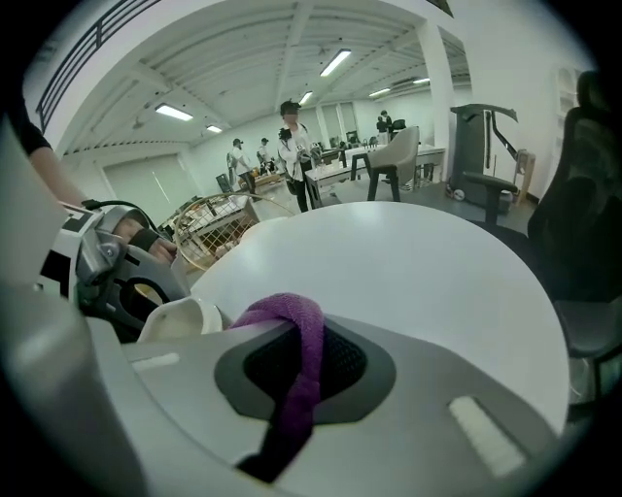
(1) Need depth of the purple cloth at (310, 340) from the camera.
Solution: 82 mm
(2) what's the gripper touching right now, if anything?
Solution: a strip of purple fabric
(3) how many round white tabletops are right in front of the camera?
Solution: just one
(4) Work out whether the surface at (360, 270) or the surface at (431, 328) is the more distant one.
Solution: the surface at (360, 270)
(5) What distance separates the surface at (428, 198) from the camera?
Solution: 1521 mm
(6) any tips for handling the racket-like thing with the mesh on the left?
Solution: Grip it by the rim or handle and avoid pressing on the mesh.
